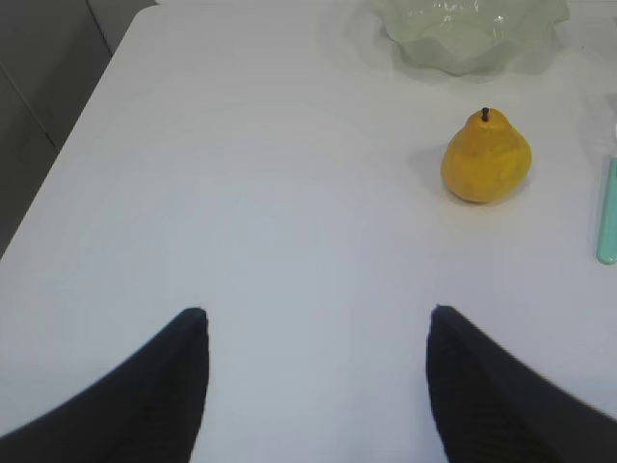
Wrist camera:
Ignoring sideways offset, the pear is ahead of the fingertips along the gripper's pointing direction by 27.6 cm.
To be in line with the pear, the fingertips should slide 13.9 cm right.
